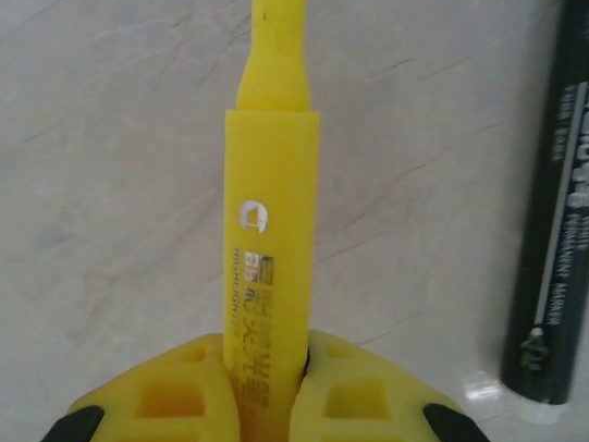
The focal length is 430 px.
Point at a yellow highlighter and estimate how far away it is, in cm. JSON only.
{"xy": [271, 174], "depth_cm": 6.1}
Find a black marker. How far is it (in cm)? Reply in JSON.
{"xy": [568, 193], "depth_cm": 9.6}
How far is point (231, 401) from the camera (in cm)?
6.4
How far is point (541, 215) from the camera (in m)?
0.10
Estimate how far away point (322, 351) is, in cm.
8.0
